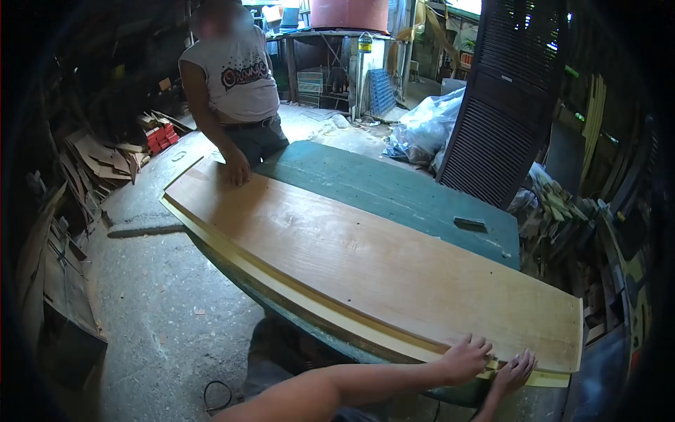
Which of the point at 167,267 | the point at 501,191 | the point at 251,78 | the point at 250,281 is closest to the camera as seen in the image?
the point at 250,281

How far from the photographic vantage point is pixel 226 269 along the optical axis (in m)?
0.616

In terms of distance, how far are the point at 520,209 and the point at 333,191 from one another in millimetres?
1540

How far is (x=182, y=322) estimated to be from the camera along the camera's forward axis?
1054mm

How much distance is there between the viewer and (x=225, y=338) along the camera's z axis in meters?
1.016

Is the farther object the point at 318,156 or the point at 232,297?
the point at 232,297

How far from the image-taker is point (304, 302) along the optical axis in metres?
0.509

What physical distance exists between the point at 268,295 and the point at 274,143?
2.618ft

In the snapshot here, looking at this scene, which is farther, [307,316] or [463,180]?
[463,180]

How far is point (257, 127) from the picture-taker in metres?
0.861

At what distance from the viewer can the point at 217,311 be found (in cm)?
113.9

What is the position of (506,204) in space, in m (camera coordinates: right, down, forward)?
(1.117, -0.111, 1.102)

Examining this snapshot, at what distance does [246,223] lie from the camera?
65.9 centimetres

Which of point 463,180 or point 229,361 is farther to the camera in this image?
point 463,180

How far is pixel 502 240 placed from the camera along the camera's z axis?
65.6cm

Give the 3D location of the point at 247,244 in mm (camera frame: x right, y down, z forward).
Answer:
(-269, 69, 607)

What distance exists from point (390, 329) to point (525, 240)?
164.6cm

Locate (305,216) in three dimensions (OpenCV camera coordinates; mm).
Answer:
(-100, -15, 674)

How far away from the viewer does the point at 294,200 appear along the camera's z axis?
724 mm

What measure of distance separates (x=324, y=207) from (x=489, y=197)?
1183 mm

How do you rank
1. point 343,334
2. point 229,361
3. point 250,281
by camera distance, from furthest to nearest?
point 229,361 → point 250,281 → point 343,334

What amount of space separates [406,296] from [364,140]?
2.439 m

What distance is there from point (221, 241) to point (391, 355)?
0.591 metres
